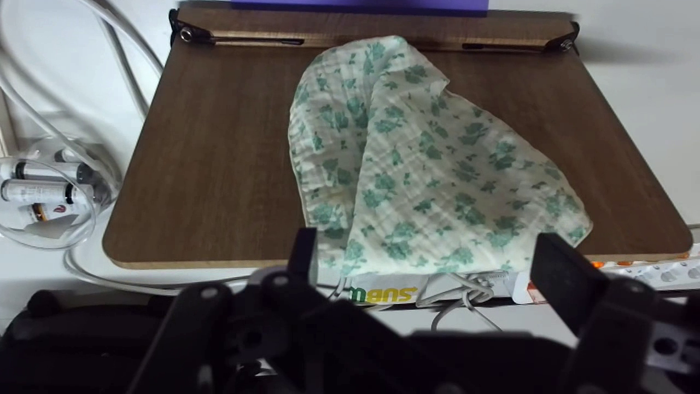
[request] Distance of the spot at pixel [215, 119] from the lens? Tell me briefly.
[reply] Depth: 31.7 centimetres.
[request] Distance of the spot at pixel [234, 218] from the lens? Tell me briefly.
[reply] Depth: 26.3 centimetres.
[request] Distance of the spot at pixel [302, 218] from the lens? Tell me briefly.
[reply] Depth: 26.4 centimetres.
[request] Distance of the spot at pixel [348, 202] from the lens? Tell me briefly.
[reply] Depth: 26.3 centimetres.
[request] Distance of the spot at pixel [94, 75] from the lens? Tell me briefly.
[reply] Depth: 42.1 centimetres.
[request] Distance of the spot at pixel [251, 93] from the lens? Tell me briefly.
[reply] Depth: 33.8 centimetres.
